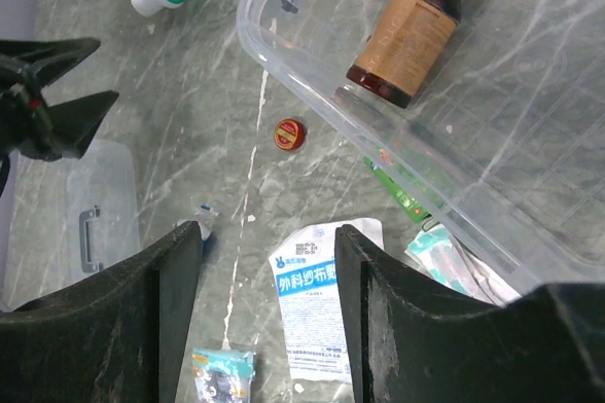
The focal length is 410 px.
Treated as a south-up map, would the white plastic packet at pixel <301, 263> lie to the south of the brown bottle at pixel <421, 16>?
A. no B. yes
A. no

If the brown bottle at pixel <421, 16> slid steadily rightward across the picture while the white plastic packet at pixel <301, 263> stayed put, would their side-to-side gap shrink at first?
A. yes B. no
B. no

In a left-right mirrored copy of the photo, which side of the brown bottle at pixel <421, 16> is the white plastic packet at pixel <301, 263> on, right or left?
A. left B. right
B. right

